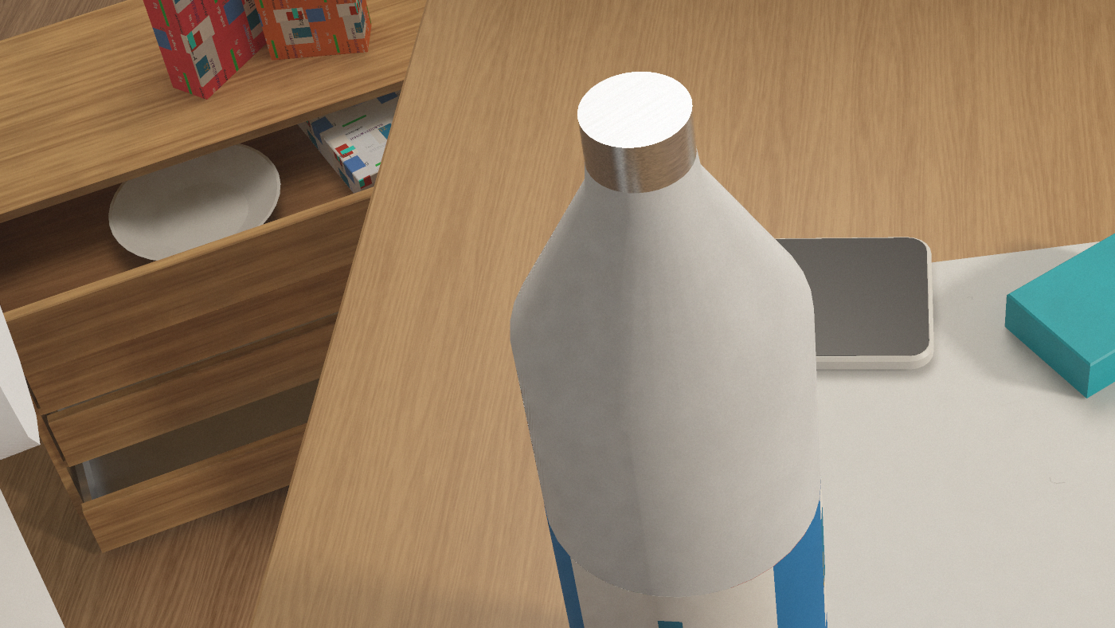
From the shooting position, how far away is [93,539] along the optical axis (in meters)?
1.986

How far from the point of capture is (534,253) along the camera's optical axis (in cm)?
92.2

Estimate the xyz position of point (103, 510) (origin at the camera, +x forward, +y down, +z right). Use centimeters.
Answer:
(191.9, 19.3, -44.6)

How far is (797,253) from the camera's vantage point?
889mm

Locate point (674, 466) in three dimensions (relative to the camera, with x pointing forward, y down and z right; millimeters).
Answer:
(545, 43, 33)

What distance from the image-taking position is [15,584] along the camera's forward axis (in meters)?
0.407

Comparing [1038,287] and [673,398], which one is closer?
[673,398]

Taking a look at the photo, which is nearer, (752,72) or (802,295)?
(802,295)

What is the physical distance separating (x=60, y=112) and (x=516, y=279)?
39.86 inches

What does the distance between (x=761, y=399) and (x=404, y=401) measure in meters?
0.353

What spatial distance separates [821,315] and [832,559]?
4.95 inches

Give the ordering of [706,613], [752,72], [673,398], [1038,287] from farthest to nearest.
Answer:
[752,72], [1038,287], [706,613], [673,398]

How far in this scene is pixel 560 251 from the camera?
21.15 inches

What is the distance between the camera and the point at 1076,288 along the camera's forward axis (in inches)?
32.85

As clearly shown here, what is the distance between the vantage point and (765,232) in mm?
555

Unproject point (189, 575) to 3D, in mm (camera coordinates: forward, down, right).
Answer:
(1940, 259, -366)

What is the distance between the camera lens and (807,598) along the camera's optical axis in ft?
2.045

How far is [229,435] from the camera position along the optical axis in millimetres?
2044

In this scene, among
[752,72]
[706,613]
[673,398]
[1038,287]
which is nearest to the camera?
[673,398]

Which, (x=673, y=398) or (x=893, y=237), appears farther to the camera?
(x=893, y=237)

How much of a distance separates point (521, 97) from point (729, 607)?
18.00 inches

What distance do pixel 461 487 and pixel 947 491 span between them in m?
0.203

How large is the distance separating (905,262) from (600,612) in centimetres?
32.1
